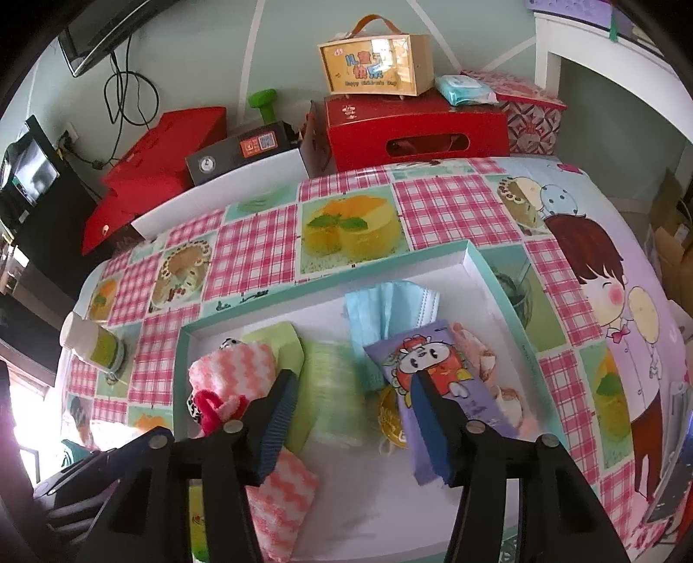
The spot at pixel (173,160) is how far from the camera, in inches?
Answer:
around 14 inches
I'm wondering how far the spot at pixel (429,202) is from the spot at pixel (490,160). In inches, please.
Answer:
around 6 inches
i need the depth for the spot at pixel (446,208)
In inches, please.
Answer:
around 11 inches
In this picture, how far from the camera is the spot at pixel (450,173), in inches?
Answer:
around 12 inches
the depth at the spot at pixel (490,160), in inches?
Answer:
around 12 inches
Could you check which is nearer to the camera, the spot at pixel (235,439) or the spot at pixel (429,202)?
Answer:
the spot at pixel (235,439)
